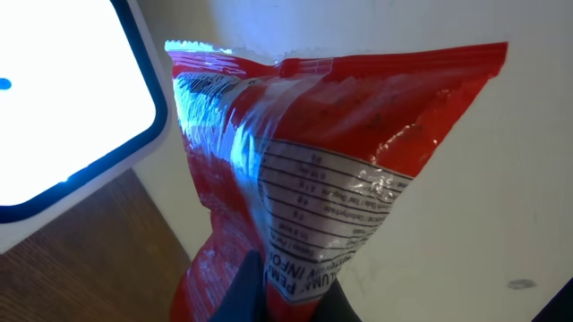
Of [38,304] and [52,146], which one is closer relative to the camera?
[52,146]

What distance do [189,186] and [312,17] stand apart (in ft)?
0.570

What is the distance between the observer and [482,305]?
0.945ft

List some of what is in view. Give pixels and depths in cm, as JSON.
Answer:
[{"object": "red bag", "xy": [331, 179], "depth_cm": 6.3}, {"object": "scanner", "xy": [62, 98], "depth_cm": 11.8}]

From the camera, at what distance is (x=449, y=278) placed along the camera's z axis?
0.897ft

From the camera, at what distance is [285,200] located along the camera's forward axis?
6.7 centimetres

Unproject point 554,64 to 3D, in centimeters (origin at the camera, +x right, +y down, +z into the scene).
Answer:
(13.8, -4.9, 14.7)

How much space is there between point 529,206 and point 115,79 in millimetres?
274

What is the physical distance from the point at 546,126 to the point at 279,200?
0.186 m

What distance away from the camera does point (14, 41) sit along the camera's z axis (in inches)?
4.05

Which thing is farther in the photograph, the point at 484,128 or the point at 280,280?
the point at 484,128

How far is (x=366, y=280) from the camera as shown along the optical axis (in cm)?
29.9

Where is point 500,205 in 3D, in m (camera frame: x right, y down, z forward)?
(0.158, 0.033, 0.209)

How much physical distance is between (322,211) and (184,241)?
0.302m

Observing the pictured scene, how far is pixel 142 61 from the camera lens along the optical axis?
153 millimetres

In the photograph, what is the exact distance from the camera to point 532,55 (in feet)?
0.479

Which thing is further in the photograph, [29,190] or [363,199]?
[29,190]

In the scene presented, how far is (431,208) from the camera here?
223mm
